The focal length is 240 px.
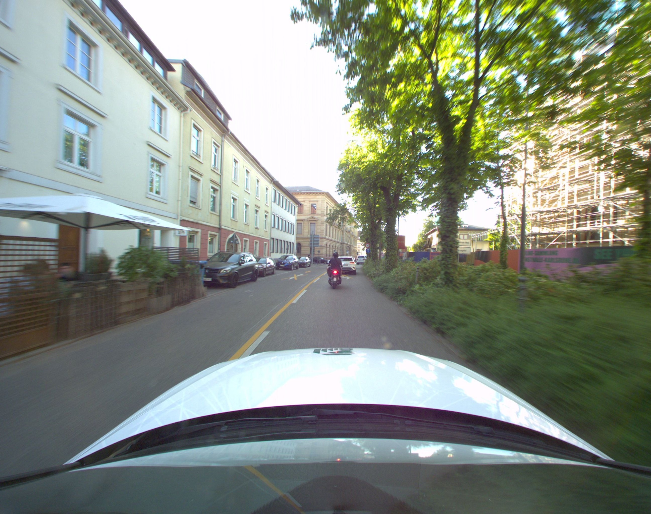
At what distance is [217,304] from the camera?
7.68m

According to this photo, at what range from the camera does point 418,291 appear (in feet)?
22.2

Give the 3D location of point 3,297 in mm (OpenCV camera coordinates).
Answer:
(-5558, 703, 4143)

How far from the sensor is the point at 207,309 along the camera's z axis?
7.09m

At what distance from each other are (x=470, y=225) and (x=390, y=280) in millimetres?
74878

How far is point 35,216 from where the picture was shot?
648 cm

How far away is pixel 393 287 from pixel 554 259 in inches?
325

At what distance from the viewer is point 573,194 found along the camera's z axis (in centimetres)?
2204

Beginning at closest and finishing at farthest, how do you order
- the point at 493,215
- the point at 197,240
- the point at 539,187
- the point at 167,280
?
the point at 167,280 < the point at 493,215 < the point at 197,240 < the point at 539,187

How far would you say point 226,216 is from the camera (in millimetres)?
20319

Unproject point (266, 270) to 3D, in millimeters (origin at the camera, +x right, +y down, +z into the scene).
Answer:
(-4624, 1067, 17634)

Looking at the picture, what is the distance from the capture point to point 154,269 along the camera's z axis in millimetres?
6762

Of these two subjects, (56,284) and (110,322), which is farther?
(110,322)

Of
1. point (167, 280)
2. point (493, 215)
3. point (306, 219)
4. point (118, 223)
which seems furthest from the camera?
point (306, 219)

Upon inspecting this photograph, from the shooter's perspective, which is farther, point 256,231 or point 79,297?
point 256,231

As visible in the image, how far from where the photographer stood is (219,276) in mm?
11010

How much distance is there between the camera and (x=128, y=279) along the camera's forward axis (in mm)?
6152

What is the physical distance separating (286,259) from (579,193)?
27644 millimetres

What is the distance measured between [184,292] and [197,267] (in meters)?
1.38

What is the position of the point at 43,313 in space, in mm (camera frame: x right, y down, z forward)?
(-4780, 952, 4064)

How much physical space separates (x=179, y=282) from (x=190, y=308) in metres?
1.04

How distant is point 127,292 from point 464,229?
259ft

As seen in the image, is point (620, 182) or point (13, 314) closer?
point (13, 314)
